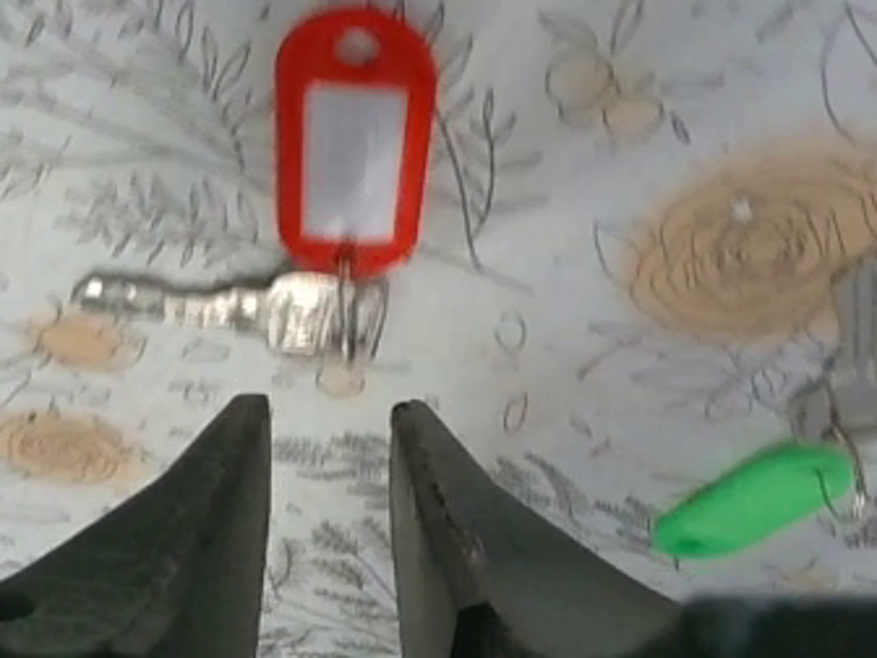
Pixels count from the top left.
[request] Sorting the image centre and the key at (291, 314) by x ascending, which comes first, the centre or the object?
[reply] the object
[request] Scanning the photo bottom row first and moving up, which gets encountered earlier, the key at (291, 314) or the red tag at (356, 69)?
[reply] the key
